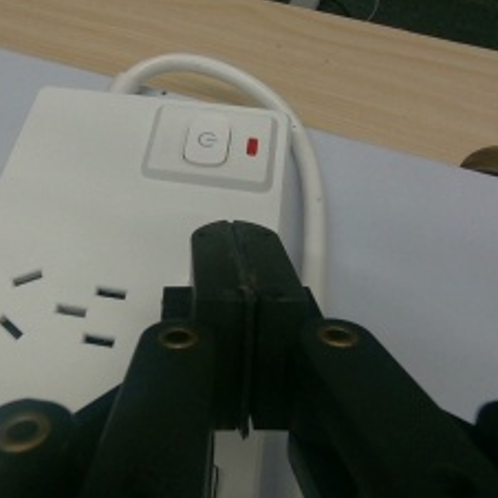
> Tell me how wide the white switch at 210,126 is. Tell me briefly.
The white switch at 210,126 has a width of 1.3 cm.
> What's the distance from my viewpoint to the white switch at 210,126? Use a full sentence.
The scene depth at the white switch at 210,126 is 14.8 cm.
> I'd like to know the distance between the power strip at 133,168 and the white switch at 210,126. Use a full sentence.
The Euclidean distance from the power strip at 133,168 to the white switch at 210,126 measures 2.7 cm.
